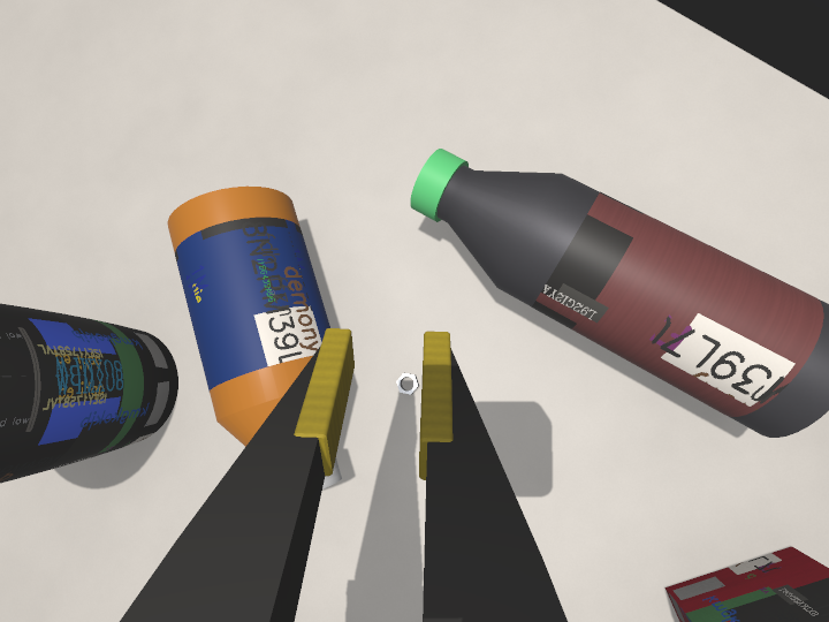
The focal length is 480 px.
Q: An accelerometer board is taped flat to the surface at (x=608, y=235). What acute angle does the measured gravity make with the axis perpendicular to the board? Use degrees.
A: 10°
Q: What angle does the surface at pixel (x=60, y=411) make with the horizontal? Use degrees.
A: 89°
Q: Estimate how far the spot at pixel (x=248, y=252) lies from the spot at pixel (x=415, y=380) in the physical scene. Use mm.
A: 97 mm
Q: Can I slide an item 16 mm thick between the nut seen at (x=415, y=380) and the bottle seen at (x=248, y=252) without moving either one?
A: Yes
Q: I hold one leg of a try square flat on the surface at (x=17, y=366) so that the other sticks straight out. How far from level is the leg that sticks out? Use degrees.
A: 1°
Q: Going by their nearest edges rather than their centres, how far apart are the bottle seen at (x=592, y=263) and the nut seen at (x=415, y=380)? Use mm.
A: 59 mm
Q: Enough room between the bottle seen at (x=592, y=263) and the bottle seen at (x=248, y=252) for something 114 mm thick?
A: No
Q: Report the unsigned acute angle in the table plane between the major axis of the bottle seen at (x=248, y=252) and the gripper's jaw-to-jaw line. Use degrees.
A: 70°
